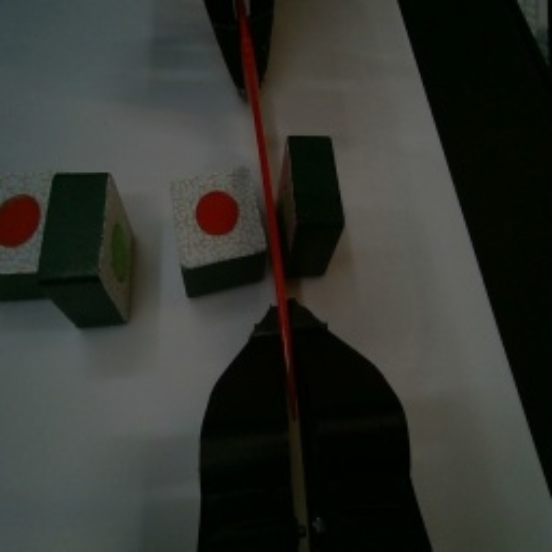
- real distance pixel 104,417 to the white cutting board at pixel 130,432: 1.0 centimetres.
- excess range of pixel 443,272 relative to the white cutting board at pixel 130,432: 2.9 centimetres.
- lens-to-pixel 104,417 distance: 12.0 centimetres.
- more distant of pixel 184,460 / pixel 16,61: Pixel 16,61.
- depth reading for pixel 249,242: 12.2 centimetres.
